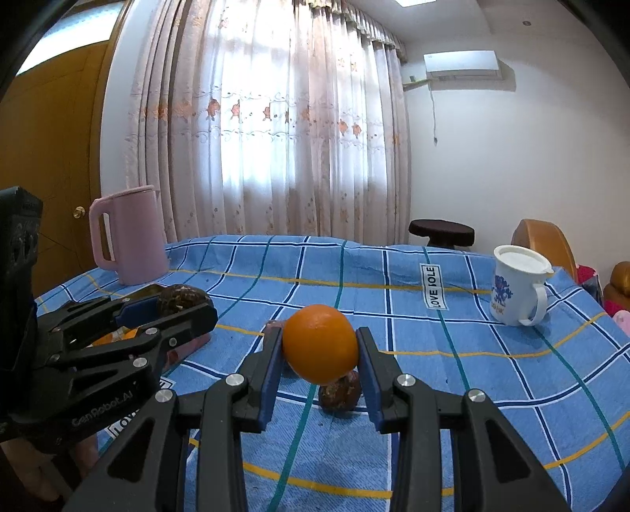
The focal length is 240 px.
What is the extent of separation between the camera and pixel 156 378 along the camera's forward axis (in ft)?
0.26

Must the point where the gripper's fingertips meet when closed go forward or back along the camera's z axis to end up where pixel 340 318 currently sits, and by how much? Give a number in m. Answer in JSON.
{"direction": "back", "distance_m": 0.021}

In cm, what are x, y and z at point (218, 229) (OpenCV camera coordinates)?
(-50.2, -21.0, 114.2)

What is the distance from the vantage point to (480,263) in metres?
0.36

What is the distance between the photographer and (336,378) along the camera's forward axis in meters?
0.10

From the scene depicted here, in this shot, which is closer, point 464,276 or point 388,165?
point 464,276

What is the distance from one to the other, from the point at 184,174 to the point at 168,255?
0.62 m

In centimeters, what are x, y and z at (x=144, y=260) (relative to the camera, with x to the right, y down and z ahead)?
(-38.7, -2.3, 44.0)

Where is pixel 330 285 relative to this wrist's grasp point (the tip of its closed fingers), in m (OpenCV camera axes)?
(0.021, -0.012, 0.276)

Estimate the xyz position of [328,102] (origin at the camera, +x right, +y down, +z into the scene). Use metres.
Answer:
(0.079, -1.156, 1.370)

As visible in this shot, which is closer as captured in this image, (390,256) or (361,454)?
(361,454)

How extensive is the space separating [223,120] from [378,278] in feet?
3.79

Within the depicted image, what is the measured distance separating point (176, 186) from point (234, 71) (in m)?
0.74

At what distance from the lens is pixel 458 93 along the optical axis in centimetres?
162.2

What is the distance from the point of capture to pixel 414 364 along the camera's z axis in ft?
0.73

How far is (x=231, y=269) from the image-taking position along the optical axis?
1.545 ft

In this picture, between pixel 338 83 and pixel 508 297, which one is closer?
pixel 508 297

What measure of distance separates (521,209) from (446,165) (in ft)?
2.90

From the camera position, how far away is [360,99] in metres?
1.61

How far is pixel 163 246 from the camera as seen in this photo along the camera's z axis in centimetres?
49.8

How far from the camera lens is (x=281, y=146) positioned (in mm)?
1313

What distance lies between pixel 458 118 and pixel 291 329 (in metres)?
2.65

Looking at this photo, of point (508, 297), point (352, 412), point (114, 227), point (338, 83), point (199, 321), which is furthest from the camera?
point (338, 83)

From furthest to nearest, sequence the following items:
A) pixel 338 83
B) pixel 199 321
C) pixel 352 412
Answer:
1. pixel 338 83
2. pixel 352 412
3. pixel 199 321

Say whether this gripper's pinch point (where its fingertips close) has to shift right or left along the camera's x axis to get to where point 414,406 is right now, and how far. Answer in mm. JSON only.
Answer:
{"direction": "right", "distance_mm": 29}

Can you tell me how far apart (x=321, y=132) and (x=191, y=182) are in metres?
0.89

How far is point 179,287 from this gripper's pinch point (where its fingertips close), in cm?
9.5
